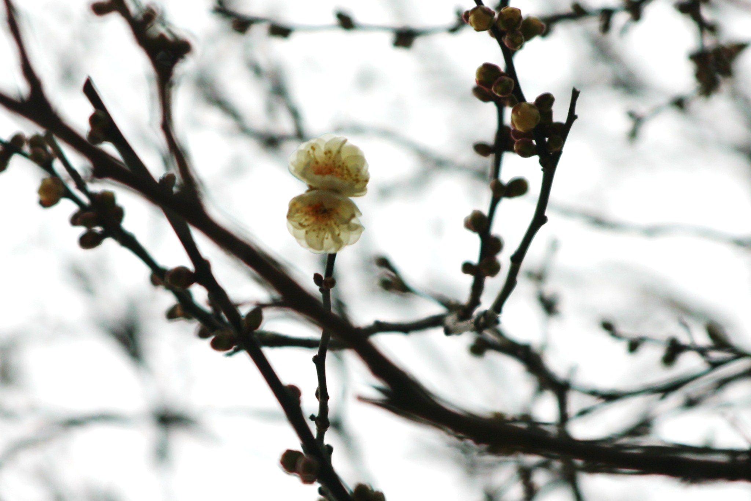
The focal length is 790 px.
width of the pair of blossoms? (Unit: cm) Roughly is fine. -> 2 cm or so.
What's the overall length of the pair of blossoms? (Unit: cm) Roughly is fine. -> It's 4 cm long.
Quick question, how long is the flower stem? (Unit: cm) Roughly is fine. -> I'd guess 5 cm.
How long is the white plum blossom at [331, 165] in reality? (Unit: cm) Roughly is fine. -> Around 3 cm long.
